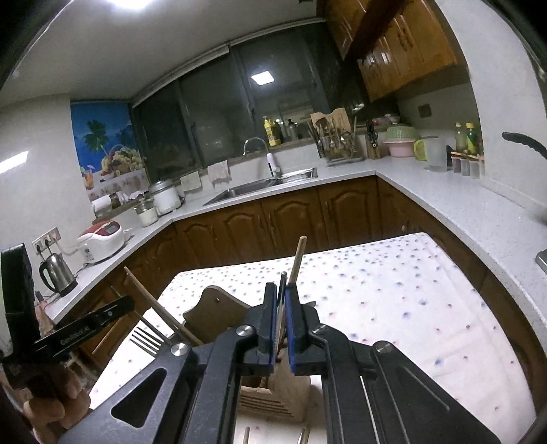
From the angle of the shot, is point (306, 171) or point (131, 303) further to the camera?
point (306, 171)

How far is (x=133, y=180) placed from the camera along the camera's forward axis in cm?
178.1

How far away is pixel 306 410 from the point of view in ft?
0.651

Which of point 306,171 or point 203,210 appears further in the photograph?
point 306,171

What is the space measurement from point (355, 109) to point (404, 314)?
177.7cm

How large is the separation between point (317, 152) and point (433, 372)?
163.0cm

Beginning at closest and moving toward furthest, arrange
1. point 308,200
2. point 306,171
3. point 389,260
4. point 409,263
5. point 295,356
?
point 295,356
point 409,263
point 389,260
point 308,200
point 306,171

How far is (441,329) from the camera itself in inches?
8.89

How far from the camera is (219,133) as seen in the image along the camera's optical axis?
5.936 feet

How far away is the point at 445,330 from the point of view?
220 millimetres

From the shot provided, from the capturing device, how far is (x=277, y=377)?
143mm

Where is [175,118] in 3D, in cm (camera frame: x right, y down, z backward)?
(-108.5, -123.4, -179.0)

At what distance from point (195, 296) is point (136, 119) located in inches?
95.07

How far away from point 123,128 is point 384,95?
2484mm

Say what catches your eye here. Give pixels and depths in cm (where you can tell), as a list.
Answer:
- wooden chopstick [297,259]: 17.8 cm
- dark handle [282,283]

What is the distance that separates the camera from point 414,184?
2.214 ft

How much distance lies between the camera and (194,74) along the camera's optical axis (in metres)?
1.564

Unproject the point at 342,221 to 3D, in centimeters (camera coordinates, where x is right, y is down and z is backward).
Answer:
(39.1, -7.9, -123.7)
